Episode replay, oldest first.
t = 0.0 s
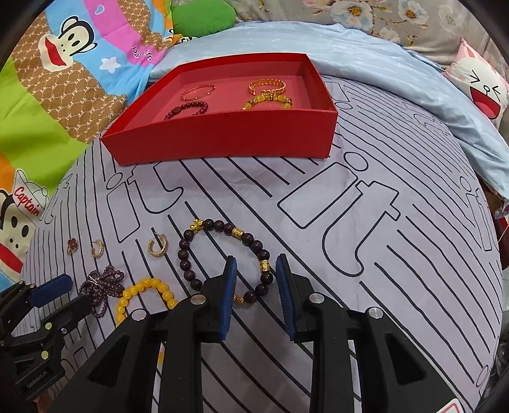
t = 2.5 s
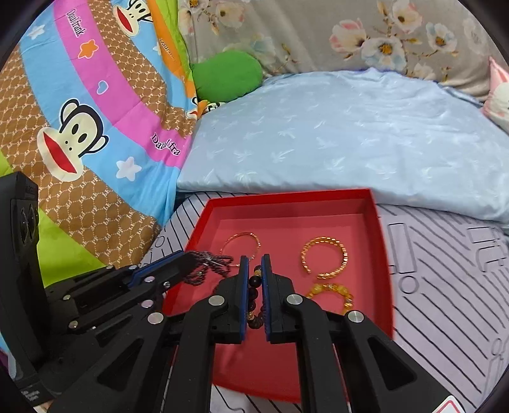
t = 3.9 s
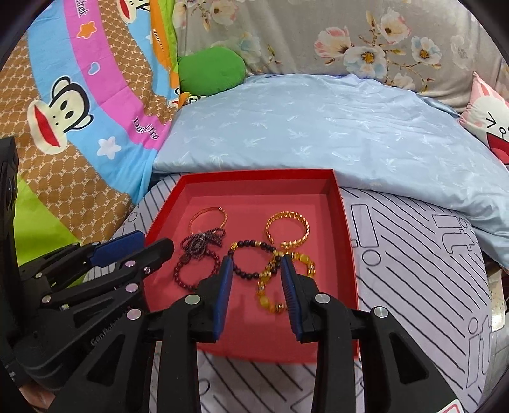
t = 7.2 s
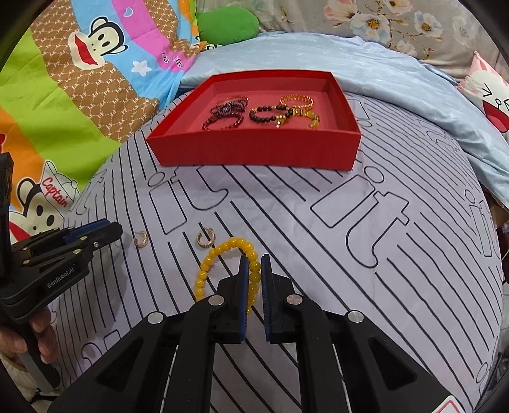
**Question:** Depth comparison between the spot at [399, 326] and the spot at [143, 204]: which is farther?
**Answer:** The spot at [143, 204] is the farther one.

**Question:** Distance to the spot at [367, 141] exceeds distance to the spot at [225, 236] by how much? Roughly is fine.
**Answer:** The spot at [367, 141] sits 2 in further back.

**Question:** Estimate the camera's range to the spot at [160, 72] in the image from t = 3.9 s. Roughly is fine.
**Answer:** Maybe 21 in.

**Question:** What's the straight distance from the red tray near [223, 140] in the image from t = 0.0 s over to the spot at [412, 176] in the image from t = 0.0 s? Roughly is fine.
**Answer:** Estimated: 7 in.

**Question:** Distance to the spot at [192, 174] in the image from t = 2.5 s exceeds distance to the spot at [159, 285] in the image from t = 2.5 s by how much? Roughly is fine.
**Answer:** About 11 in.

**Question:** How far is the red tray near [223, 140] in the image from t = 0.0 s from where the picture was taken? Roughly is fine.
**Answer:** The camera is 6 in from the red tray near [223, 140] in the image from t = 0.0 s.

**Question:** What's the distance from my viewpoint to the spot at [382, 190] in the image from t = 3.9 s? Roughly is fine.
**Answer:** It's about 10 in away.

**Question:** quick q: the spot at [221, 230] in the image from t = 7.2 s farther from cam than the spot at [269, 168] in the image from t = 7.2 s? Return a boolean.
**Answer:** False

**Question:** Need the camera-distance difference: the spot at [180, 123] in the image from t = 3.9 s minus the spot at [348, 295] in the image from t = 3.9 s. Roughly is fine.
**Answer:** Depth difference is 14 in.

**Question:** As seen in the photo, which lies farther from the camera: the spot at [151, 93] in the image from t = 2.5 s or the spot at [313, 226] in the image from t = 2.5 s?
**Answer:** I think the spot at [151, 93] in the image from t = 2.5 s.

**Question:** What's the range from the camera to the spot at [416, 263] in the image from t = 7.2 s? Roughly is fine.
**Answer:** Looks like 5 in.

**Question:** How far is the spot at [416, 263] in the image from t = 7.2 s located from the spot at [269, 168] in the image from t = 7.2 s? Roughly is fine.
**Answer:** ~7 in

